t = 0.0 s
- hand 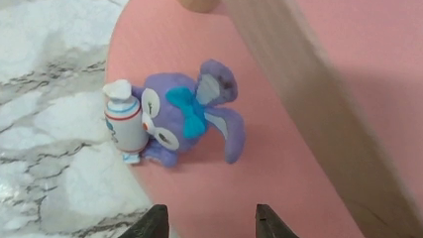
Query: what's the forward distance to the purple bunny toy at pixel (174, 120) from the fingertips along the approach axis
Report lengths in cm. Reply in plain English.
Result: About 3.7 centimetres, forward only.
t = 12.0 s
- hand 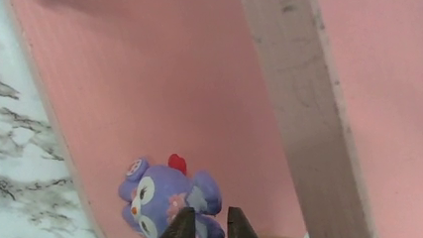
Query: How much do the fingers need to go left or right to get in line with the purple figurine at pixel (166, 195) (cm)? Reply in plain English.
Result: Estimate: 1.9 centimetres to the left.
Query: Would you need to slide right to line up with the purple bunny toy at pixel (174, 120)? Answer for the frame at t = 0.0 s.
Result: nope
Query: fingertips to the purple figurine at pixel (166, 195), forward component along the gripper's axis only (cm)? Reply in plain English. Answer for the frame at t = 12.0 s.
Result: Close to 1.2 centimetres.
